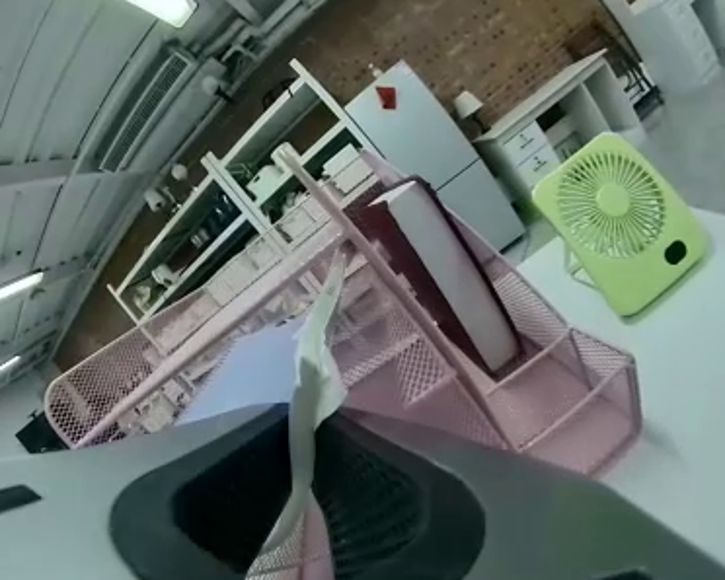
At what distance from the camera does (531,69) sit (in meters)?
2.014

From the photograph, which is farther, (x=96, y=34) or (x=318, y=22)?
(x=318, y=22)

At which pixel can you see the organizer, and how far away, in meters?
[519,347], 0.307 meters

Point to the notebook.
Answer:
(248, 366)

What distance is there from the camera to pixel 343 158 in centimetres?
188.1

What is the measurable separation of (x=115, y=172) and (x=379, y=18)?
2728mm

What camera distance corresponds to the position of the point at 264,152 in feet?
7.857

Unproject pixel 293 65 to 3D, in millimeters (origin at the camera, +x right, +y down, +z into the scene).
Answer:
(-413, -1524, 1621)

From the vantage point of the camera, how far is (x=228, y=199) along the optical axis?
2.097 meters

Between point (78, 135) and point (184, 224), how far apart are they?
123.9 cm

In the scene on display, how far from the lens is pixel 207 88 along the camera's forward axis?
1.755 meters

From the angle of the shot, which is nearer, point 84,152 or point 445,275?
point 445,275

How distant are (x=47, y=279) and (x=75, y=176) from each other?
6.666 feet

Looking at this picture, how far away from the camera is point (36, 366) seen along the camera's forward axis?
314.5cm

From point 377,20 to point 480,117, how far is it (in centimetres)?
120.5

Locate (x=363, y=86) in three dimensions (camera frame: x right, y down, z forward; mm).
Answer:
(68, -1721, 2184)

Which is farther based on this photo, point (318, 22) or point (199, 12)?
point (318, 22)

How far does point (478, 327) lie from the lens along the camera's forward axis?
11.54 inches

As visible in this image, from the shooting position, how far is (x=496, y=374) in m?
0.306
